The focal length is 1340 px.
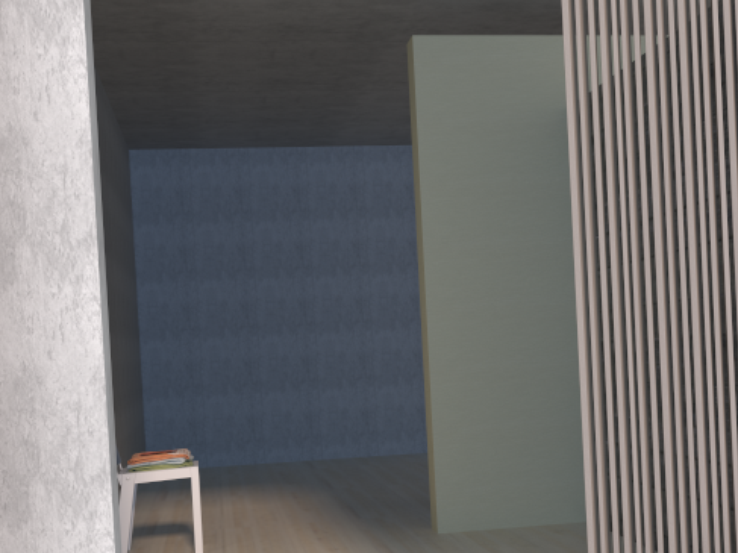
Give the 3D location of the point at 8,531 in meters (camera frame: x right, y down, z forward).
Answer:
(-0.75, 0.54, 2.87)

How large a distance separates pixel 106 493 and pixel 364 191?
30.6 ft

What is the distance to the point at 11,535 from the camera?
287 cm

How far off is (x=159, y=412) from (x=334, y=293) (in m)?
1.83

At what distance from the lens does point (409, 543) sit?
6.46 m

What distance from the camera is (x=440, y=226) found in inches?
269

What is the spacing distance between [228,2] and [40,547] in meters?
4.69

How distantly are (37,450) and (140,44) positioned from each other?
545cm

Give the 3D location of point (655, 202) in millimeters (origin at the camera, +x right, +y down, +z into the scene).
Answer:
(709, -185, 3301)

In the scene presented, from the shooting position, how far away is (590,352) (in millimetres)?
3304

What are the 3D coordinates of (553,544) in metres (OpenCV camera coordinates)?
(0.85, 1.24, 6.12)

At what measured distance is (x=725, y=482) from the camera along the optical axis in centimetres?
328

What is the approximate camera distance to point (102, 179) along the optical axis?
8.59 m

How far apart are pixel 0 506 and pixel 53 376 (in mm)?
292

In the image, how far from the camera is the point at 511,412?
6.81m

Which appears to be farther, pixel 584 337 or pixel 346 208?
pixel 346 208

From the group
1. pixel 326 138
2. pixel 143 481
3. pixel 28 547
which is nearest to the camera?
pixel 28 547

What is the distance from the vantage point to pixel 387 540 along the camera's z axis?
6618 mm

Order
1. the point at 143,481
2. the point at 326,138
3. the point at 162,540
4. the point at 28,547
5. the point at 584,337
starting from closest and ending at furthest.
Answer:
the point at 28,547
the point at 584,337
the point at 143,481
the point at 162,540
the point at 326,138

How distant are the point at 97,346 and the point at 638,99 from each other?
1.42 meters

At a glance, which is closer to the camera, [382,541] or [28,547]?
[28,547]

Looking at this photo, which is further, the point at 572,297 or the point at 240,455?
the point at 240,455

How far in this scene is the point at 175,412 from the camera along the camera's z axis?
11.8 meters
